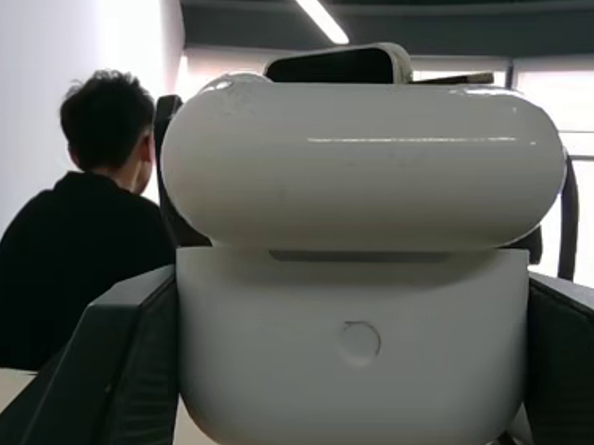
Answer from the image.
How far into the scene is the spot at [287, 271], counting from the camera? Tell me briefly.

85 mm, roughly.

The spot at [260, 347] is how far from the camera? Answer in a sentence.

That's 85 mm.

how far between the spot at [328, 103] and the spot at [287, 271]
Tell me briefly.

Roughly 23 mm.

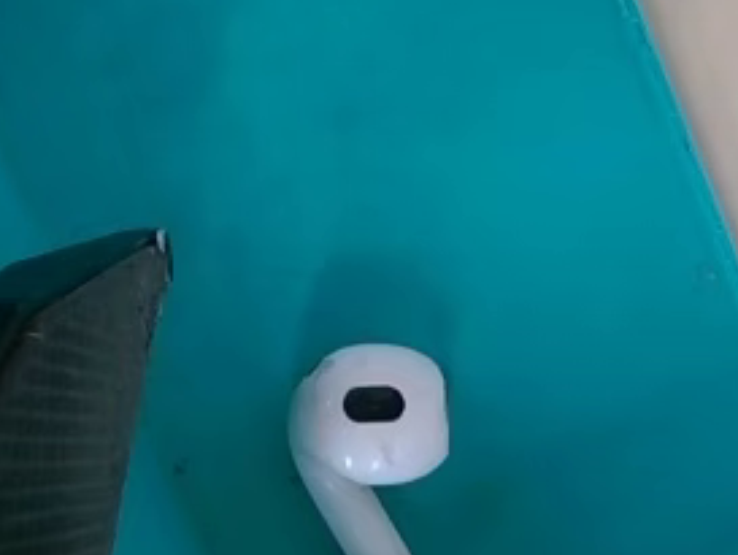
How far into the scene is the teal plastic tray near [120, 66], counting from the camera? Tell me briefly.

196 mm, roughly.

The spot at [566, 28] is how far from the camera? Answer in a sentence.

That's 187 mm.

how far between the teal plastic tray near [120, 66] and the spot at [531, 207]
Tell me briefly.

Roughly 78 mm.

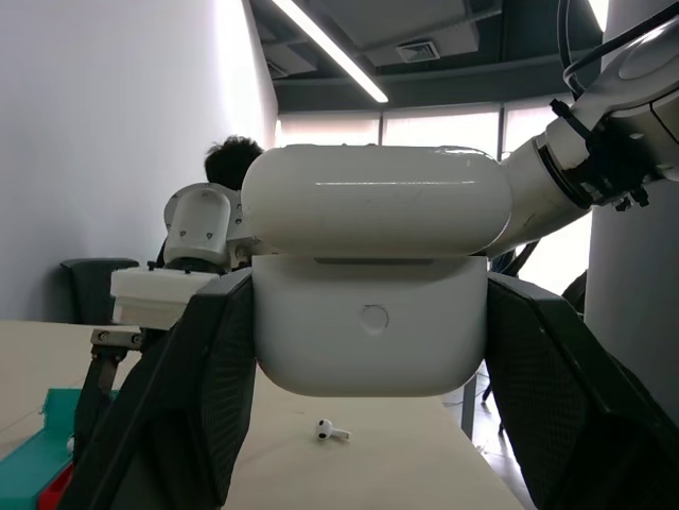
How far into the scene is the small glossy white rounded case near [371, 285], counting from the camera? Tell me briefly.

85 mm, roughly.

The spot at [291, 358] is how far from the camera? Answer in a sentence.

That's 86 mm.

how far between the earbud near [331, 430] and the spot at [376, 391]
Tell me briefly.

Roughly 312 mm.

